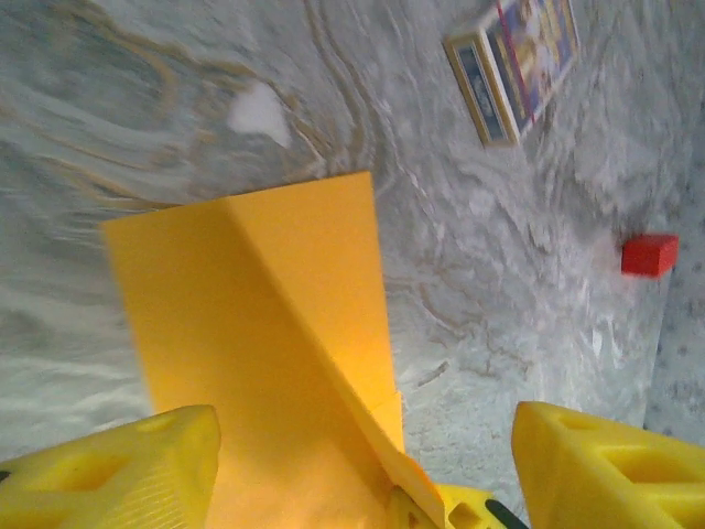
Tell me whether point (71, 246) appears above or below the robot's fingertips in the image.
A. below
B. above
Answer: B. above
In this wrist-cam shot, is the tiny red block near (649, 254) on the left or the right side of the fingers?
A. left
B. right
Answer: B. right
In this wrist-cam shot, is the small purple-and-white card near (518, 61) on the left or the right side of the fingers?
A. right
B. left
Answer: A. right
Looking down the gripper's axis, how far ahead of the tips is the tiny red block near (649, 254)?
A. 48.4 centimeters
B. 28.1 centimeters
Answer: B. 28.1 centimeters
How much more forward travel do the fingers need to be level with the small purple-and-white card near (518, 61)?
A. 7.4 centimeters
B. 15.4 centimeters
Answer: B. 15.4 centimeters
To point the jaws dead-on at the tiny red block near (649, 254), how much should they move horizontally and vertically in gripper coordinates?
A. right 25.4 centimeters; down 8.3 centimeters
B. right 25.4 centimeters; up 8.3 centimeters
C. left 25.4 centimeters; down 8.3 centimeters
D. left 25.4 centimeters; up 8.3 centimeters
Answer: A. right 25.4 centimeters; down 8.3 centimeters
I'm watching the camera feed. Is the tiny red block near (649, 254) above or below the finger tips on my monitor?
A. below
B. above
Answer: B. above
